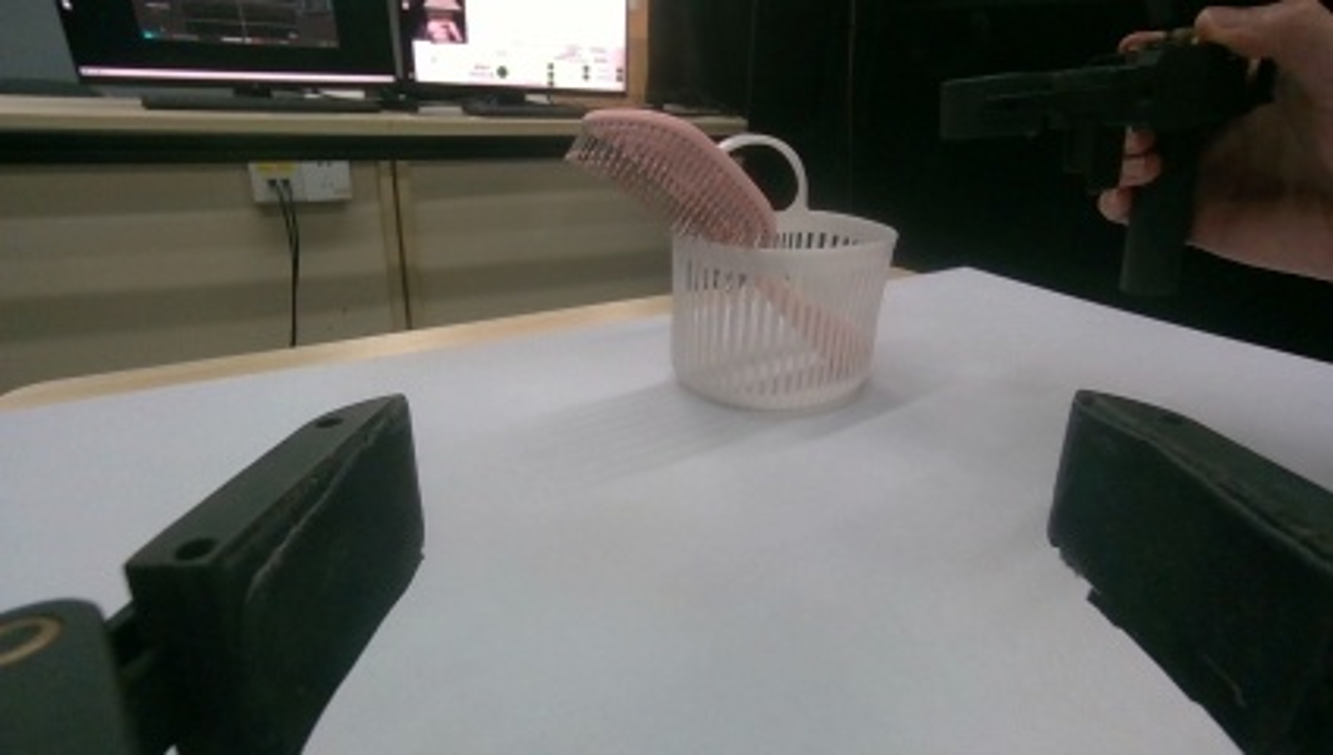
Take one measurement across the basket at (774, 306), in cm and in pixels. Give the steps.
True size ≈ 12.0 cm
Edge pixels: (673, 255), (882, 299)
Size in the image = √((882 - 673)² + (299 - 255)²) = 214 px
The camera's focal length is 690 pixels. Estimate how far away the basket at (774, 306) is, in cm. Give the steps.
Depth = focal length × true size / size in the image = 690 × 12.0 / 214 = 38.7 cm
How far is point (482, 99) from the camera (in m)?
1.750
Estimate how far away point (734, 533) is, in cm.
28.3
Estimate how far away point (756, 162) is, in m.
1.574
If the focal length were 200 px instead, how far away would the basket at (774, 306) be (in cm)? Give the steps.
Depth = focal length × true size / size in the image = 200 × 12.0 / 214 = 11.2 cm
